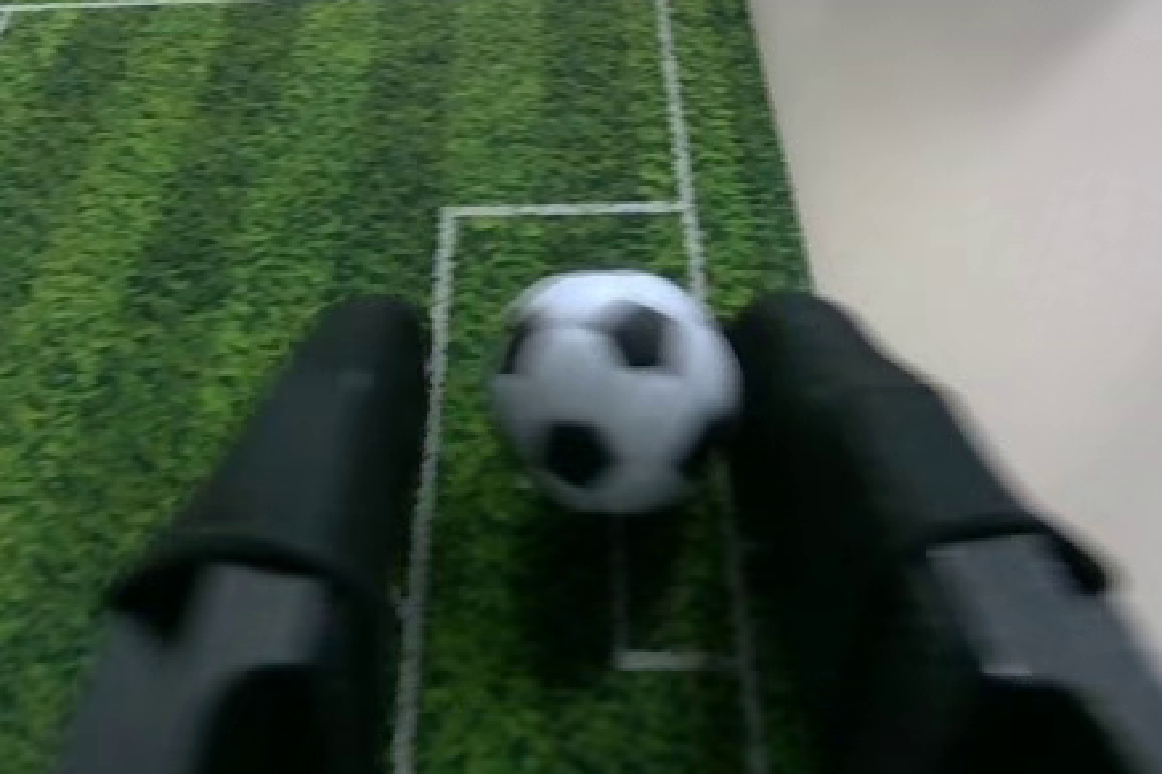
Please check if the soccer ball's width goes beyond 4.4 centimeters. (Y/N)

N

